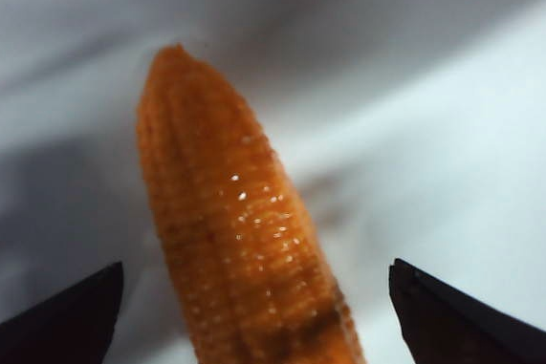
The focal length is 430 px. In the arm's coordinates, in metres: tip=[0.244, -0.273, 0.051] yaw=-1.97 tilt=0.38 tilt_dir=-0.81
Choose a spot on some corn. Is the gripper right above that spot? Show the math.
Corn: at (246, 274)
Spot straight below the gripper: (257, 275)
Offset right in the image ≈ -0.004 m
Offset up in the image ≈ 0.003 m
Image right, in the arm's axes = (cos(yaw), sin(yaw)) = (cos(-1.97), sin(-1.97)) = (-0.389, -0.921)
Image up, in the arm's axes = (-sin(yaw), cos(yaw)) = (0.921, -0.389)
Move = offset right × image right + offset up × image up = -0.004 × (-0.389, -0.921) + 0.003 × (0.921, -0.389) = (0.004, 0.003) m
New position = tip + move = (0.244, -0.273) + (0.004, 0.003) = (0.248, -0.270) m
Distance to move = √(0.004² + 0.003²) = 0.005 m
Lined up (within 0.02 m)? 0.005 < 0.02, so yes
